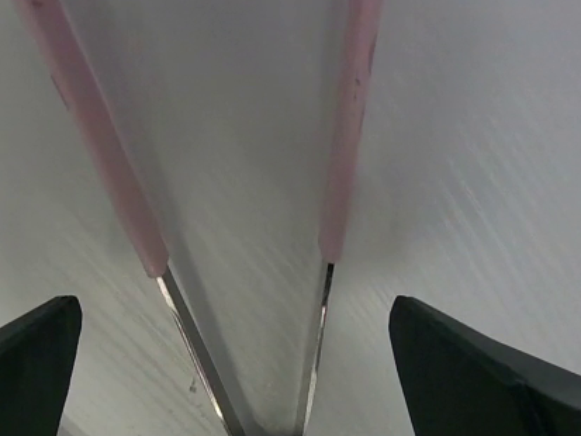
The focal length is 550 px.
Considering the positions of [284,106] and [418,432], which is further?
[284,106]

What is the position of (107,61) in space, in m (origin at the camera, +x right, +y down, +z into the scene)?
(-0.050, -0.043, 0.147)

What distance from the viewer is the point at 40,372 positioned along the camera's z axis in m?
0.116

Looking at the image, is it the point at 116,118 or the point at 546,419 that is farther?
the point at 116,118

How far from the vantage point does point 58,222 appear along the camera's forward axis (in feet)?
0.526

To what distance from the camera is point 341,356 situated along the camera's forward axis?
18.1 centimetres

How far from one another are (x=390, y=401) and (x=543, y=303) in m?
0.058

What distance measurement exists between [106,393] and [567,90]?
0.169 metres

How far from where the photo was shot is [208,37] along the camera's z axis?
14.7 centimetres

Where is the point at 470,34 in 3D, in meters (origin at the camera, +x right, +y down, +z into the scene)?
(0.047, -0.048, 0.151)

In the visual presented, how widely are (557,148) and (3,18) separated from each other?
15.6 cm

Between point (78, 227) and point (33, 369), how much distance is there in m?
0.058

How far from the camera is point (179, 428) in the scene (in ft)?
0.614

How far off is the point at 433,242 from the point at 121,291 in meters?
0.097

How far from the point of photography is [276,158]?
0.158 metres

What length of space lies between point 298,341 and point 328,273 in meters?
0.026

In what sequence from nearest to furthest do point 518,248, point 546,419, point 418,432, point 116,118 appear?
1. point 546,419
2. point 418,432
3. point 116,118
4. point 518,248

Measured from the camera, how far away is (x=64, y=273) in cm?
16.6

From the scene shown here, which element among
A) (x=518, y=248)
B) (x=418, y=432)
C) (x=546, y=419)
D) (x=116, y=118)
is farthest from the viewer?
(x=518, y=248)

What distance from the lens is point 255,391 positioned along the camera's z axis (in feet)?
0.604

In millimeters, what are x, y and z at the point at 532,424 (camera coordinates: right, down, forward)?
(35, 30, 81)

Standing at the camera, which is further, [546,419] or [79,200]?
[79,200]

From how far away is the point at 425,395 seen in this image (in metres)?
0.126
